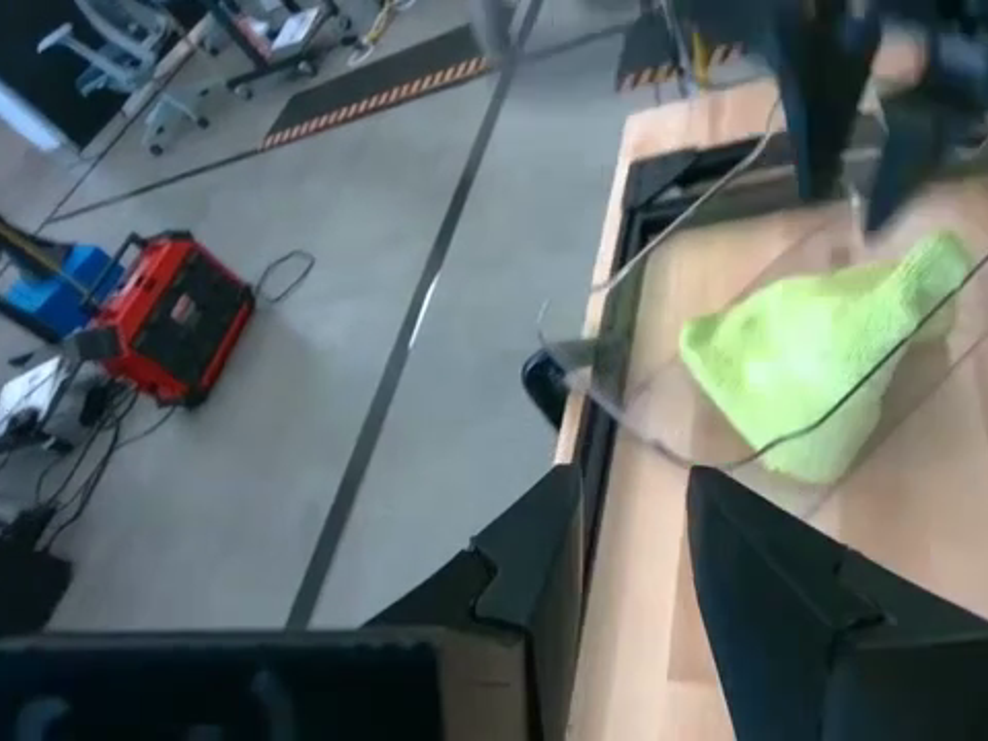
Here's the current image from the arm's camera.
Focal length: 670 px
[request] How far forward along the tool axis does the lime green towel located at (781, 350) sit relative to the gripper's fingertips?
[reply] 25.1 centimeters
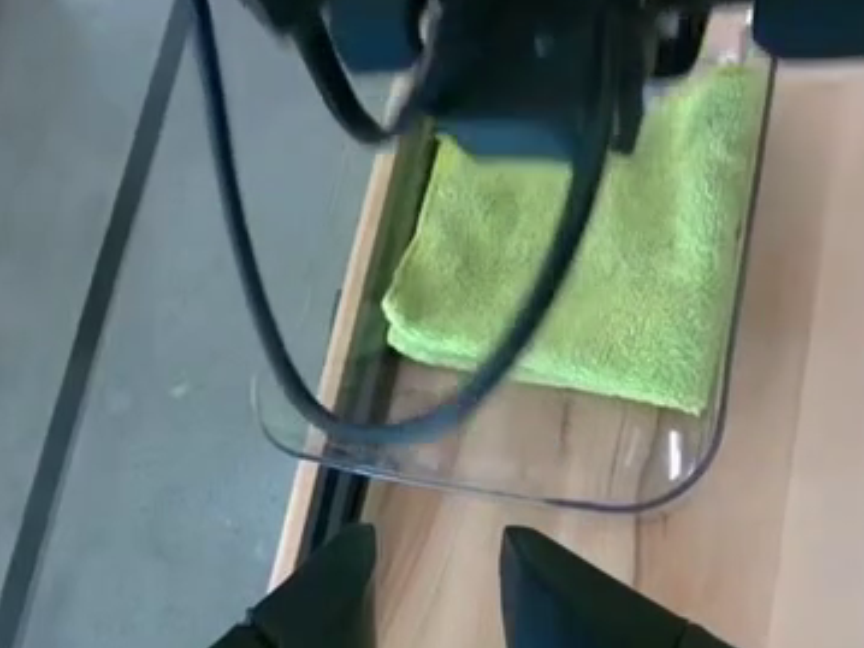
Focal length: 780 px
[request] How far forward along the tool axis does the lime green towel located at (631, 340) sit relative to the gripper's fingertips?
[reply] 22.4 centimeters
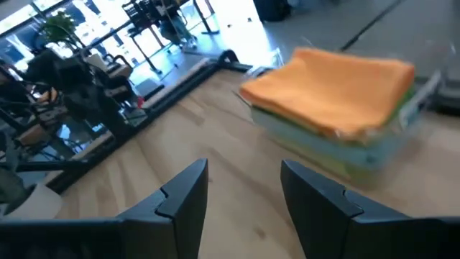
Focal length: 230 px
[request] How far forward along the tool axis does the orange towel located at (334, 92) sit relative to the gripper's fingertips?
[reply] 23.2 centimeters
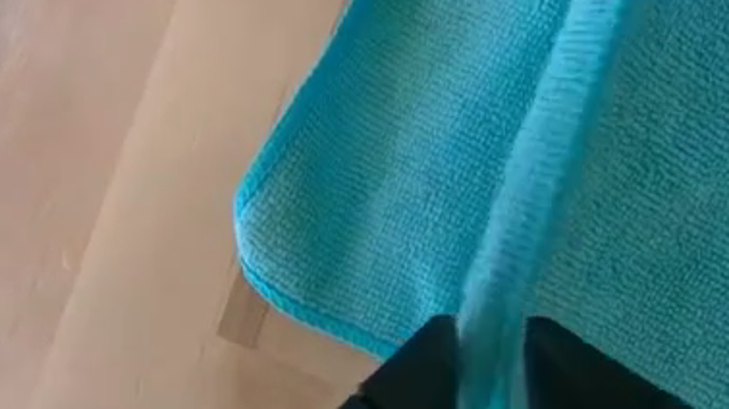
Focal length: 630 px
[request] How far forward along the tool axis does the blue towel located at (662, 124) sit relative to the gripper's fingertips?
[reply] 4.8 centimeters
